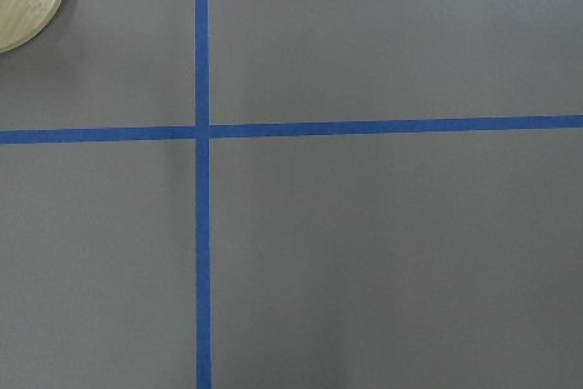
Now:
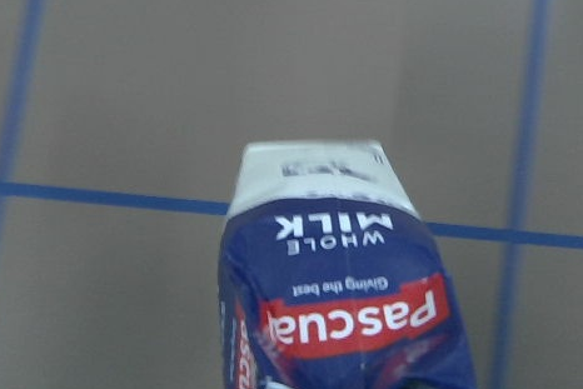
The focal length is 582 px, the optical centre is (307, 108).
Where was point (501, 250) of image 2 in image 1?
out of view
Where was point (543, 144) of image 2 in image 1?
out of view
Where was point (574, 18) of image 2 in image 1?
out of view
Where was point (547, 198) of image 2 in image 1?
out of view
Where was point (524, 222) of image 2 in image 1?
out of view
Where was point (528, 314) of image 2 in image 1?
out of view
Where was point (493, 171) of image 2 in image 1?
out of view
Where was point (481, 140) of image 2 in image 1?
out of view
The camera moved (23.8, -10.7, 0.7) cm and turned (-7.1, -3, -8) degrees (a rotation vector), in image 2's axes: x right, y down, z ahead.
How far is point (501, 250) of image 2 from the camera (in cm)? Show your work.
Match in image 1: out of view, so can't triangulate
Estimated depth: about 43.9 cm
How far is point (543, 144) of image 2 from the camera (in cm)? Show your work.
Match in image 1: out of view, so can't triangulate
Estimated depth: about 45.0 cm
